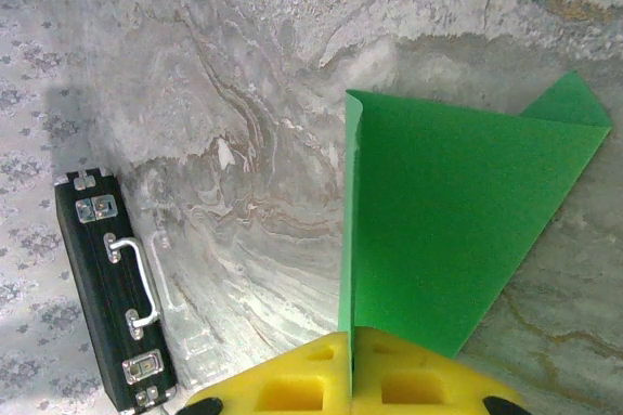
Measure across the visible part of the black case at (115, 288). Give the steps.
Actual span ≈ 29.3 cm
Edge pixels: (83, 171), (148, 408)
Span in the image = √((148 − 83)² + (408 − 171)²) = 246 px
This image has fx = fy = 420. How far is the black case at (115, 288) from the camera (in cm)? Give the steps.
Distance = focal length × actual span ÷ span in the image = 420 × 29.3 ÷ 246 = 50.0 cm
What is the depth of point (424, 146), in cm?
10.1
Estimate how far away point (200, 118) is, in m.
0.259
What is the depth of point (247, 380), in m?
0.070
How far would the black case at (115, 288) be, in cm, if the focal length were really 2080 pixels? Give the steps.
Distance = focal length × actual span ÷ span in the image = 2080 × 29.3 ÷ 246 = 247.7 cm
